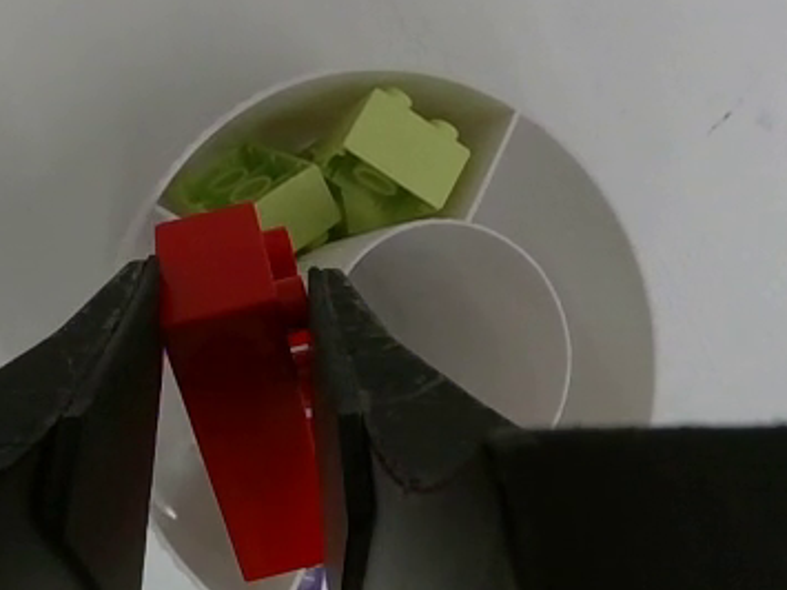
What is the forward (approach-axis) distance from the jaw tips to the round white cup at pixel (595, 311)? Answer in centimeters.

4.5 cm

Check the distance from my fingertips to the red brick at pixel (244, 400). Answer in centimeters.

2.0 cm

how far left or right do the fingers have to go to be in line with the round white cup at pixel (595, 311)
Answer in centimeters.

9.8 cm to the right

